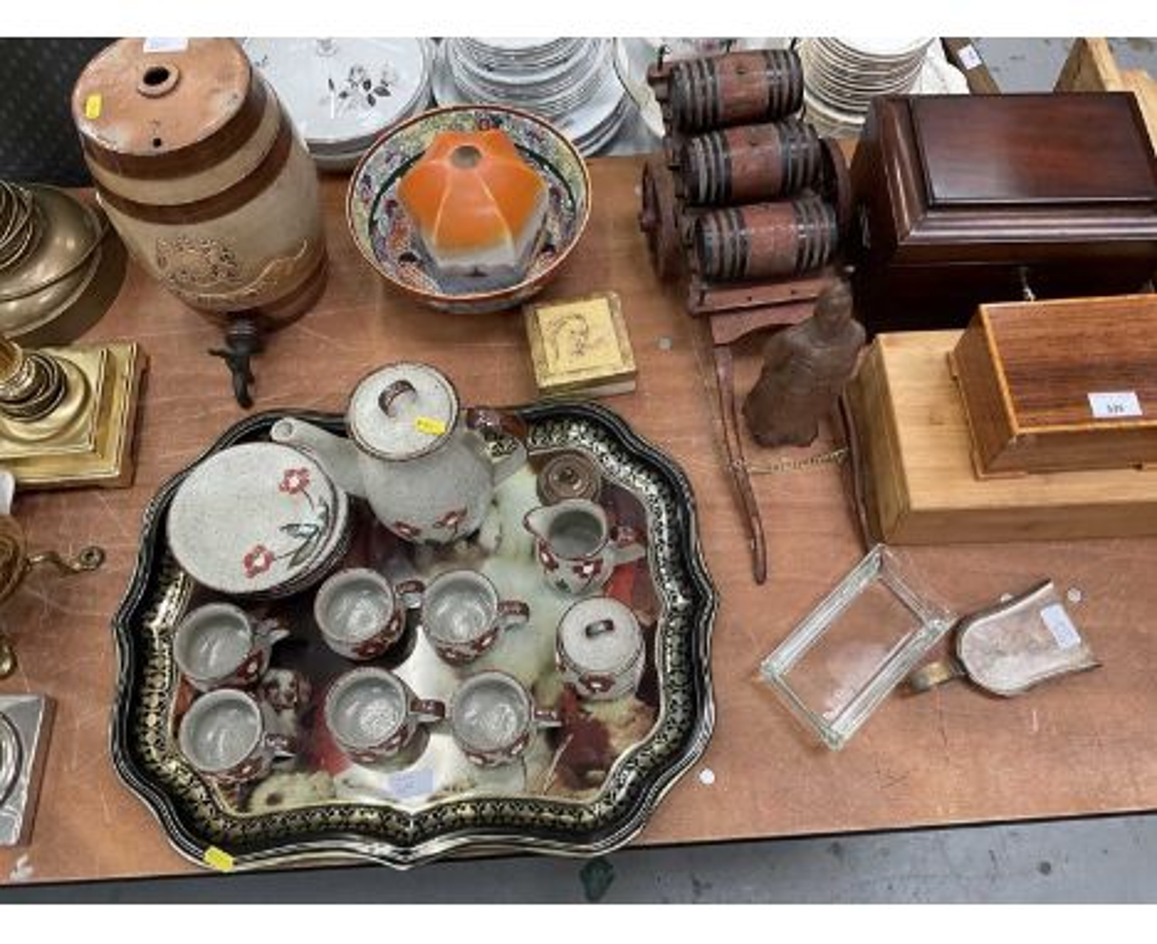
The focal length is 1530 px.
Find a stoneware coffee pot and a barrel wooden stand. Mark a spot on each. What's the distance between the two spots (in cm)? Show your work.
Stoneware coffee pot: pixel (414, 453), depth ≈ 117.3 cm
Barrel wooden stand: pixel (737, 181), depth ≈ 132.5 cm
Difference across the image ≈ 35.5 cm
Depth difference = 132.5 - 117.3 = 15.2 cm
Straight-line distance = √(difference across the image² + depth difference²) = √(35.5² + 15.2²) = 38.6 cm
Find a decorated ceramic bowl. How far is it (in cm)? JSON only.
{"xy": [401, 236], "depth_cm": 143.9}
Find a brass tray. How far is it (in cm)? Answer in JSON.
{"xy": [428, 787], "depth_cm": 125.6}
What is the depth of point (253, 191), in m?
1.29
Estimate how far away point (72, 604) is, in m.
1.35
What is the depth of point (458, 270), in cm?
140.9
